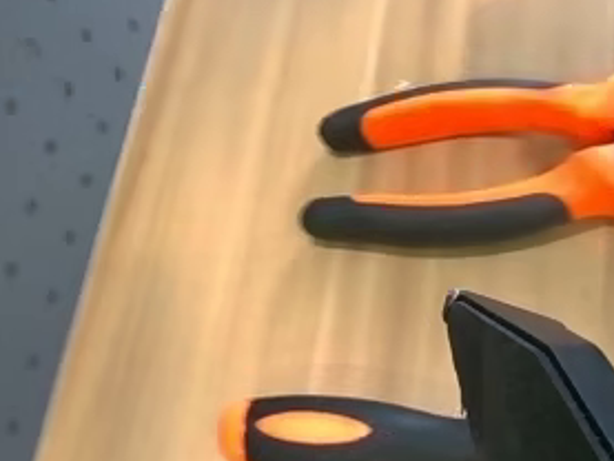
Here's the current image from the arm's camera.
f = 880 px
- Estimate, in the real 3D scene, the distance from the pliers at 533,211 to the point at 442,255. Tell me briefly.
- approx 3.4 cm
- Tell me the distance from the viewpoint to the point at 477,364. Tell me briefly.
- It's 12.5 cm away.
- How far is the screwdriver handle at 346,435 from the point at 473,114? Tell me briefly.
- ~11.0 cm
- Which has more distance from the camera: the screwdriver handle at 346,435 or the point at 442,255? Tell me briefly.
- That would be the point at 442,255.
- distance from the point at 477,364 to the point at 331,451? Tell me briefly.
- Straight line: 13.2 cm.
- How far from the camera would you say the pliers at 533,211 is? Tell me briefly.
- About 26.7 cm from the camera.
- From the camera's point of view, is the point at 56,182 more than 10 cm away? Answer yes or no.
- yes
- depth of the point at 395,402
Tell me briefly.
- Approximately 26.9 cm.
